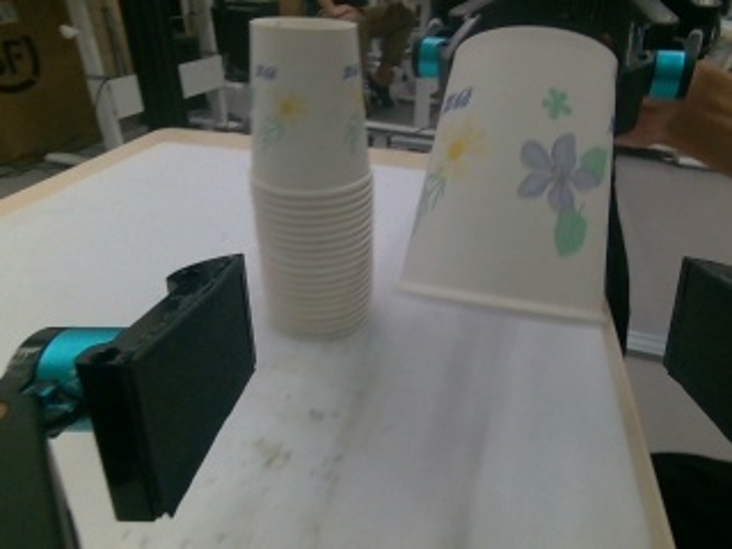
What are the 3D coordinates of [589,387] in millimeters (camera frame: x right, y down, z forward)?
(132, 67, 282)

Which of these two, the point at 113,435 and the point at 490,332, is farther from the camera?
the point at 490,332

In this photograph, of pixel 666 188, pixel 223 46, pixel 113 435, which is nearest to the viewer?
pixel 113 435

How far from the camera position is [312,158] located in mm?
263

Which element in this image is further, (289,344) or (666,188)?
(666,188)

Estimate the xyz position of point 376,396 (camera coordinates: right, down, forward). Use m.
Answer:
(0.006, 0.068, 0.278)

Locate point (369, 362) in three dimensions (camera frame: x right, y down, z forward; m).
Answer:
(0.003, 0.053, 0.303)

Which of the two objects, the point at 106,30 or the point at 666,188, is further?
the point at 666,188

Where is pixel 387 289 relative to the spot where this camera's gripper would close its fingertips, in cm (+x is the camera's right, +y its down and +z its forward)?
(-0.4, 0.4, 26.0)

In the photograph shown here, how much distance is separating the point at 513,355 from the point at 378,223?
208 millimetres

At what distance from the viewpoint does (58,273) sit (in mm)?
390

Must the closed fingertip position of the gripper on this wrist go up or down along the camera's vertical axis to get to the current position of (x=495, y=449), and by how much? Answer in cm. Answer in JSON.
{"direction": "down", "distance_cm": 8.1}

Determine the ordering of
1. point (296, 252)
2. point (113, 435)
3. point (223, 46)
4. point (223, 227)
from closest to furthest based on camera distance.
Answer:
point (113, 435)
point (296, 252)
point (223, 227)
point (223, 46)

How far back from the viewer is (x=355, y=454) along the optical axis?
0.246m

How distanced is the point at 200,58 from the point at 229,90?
0.256m

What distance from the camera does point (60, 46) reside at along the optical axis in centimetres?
224.8

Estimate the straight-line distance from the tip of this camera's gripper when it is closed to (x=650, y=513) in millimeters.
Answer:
181

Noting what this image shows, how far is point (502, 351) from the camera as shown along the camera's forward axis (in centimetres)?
31.2

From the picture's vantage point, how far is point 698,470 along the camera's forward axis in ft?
1.201

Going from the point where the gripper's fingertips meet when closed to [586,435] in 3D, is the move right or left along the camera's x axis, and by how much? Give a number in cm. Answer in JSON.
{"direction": "right", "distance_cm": 9.6}

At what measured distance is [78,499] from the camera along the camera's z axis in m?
0.229

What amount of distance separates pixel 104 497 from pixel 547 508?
0.648 ft

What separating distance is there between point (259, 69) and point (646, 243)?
1.873 m

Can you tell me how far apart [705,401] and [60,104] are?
2738 millimetres

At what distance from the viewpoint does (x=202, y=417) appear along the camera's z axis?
0.253ft

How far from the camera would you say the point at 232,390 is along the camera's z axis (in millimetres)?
87

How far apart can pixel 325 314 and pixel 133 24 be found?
140.4 cm
